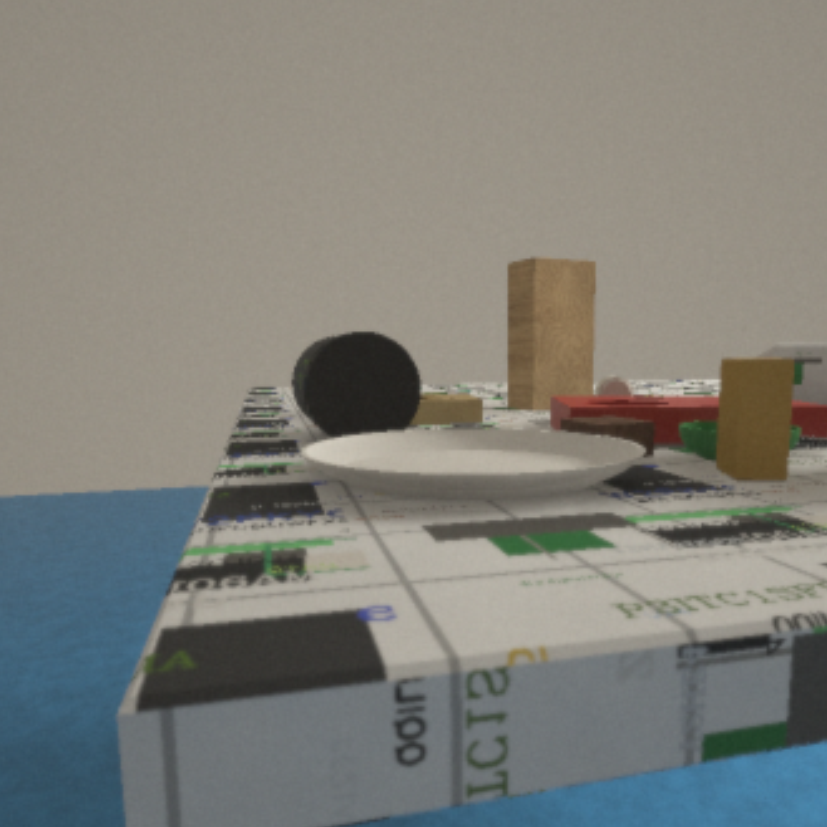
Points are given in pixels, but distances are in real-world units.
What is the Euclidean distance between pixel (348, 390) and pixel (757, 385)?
About 222 mm.
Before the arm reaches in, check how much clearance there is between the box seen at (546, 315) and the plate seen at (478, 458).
About 290 mm.
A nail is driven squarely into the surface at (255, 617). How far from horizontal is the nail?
About 90 deg.
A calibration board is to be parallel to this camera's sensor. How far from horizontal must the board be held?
About 85 deg.
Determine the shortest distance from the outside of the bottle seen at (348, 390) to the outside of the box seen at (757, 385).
About 173 mm.
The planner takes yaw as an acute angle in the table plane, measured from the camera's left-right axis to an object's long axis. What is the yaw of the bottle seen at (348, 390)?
About 76 deg.
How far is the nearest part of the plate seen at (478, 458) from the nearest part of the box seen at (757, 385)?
About 38 mm.
